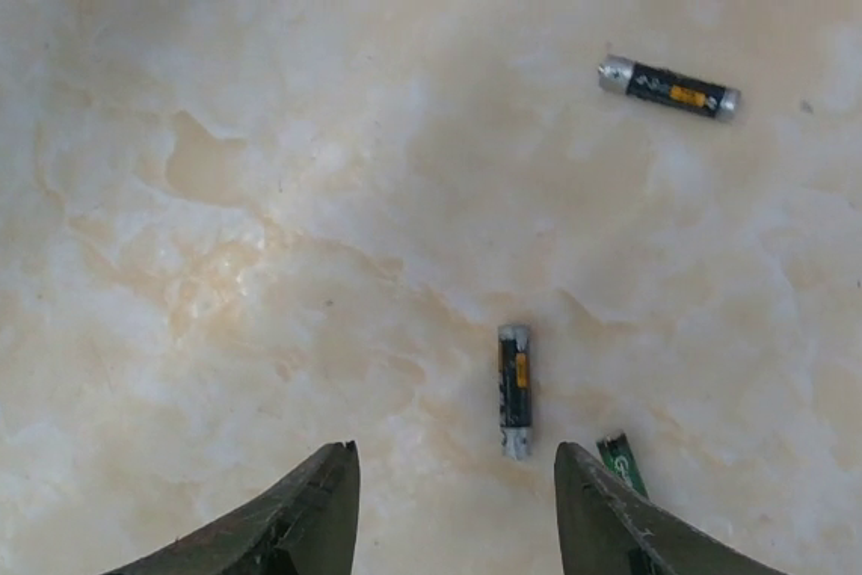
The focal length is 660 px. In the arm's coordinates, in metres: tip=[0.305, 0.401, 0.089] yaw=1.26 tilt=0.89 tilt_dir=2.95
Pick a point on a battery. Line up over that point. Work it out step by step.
Battery: pixel (663, 86)
Spot straight below the gripper: (487, 431)
Offset right in the picture ≈ 0.055 m
Offset up in the picture ≈ 0.107 m
Picture right, in the arm's axes = (cos(yaw), sin(yaw)) = (cos(1.26), sin(1.26)) = (0.306, 0.952)
Picture up, in the arm's axes = (-sin(yaw), cos(yaw)) = (-0.952, 0.306)
Move = offset right × picture right + offset up × picture up = 0.055 × (0.306, 0.952) + 0.107 × (-0.952, 0.306) = (-0.085, 0.085) m
New position = tip + move = (0.305, 0.401) + (-0.085, 0.085) = (0.220, 0.486) m
Distance to move = √((-0.085)² + 0.085²) = 0.120 m
Lined up before moving (within 0.02 m)? 0.120 ≥ 0.02, so no
